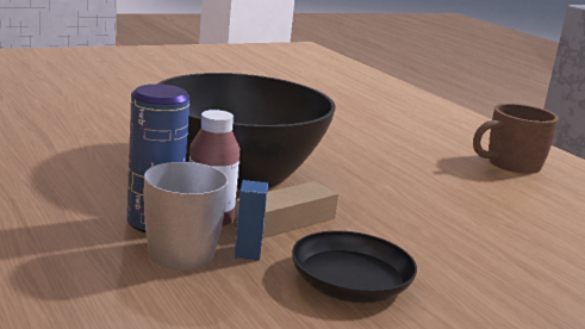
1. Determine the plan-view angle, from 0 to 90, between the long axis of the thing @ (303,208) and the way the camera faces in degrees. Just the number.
47
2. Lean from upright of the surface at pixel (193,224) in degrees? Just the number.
4
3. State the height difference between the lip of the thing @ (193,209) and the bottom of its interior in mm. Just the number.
73
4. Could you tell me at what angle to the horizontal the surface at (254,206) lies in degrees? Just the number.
90
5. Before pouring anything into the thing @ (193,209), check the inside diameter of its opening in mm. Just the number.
70
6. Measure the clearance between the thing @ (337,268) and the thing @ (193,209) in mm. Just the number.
66
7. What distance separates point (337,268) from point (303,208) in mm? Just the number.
94
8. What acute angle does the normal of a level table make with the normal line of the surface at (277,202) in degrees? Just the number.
1
